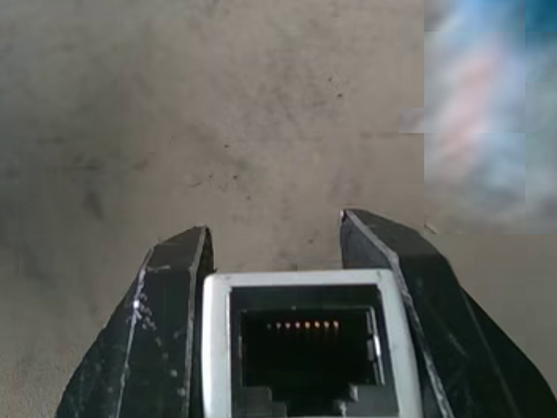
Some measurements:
1. Distance of the spot at pixel (317, 235) relative to the white coupler near (312, 374), in millimeters? Answer in JSON.
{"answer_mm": 47}
2. Quick check: how far is the spot at pixel (37, 97) from the spot at pixel (16, 16), in millimeters? Answer in JSON.
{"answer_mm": 29}
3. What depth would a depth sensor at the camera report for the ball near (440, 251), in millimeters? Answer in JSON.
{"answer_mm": null}
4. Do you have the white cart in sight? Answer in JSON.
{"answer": false}
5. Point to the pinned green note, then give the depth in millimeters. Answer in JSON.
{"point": null, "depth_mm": null}
